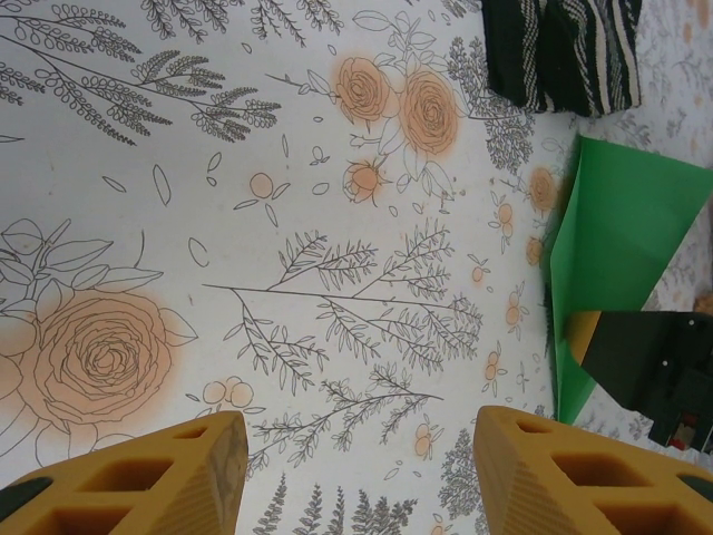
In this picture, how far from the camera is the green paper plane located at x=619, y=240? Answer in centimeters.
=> 27.9 cm.
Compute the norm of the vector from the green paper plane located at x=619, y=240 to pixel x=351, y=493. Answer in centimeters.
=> 22.5 cm.
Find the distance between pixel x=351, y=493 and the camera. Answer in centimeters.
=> 19.4 cm.
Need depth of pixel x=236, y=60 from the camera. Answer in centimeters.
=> 15.4 cm.
